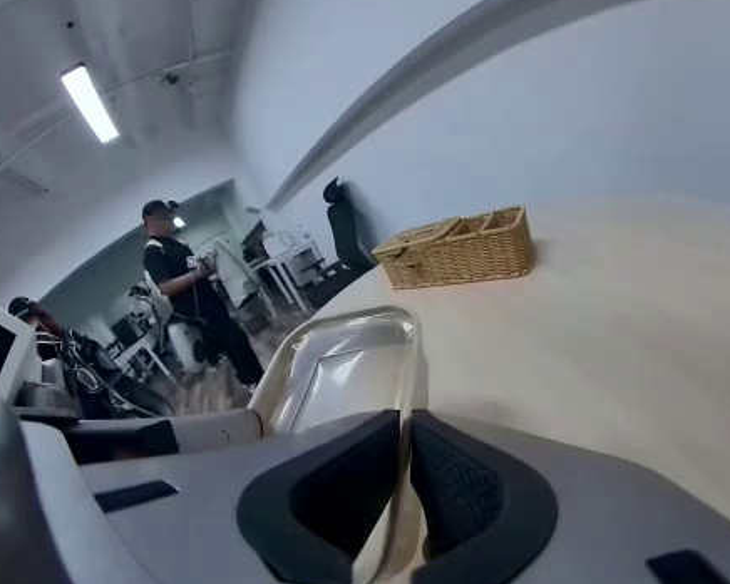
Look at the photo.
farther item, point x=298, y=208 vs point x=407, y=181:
point x=298, y=208
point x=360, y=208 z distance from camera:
1.97m
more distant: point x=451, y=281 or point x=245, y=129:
point x=245, y=129
